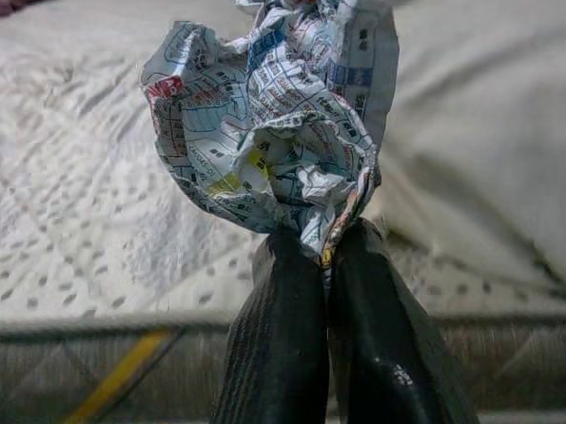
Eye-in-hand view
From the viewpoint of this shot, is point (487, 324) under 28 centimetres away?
yes
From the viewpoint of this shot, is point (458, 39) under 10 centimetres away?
no
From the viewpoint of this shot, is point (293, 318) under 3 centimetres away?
no
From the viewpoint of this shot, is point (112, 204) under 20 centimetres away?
no
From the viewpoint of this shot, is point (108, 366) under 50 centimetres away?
yes
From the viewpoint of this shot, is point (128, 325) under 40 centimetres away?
yes
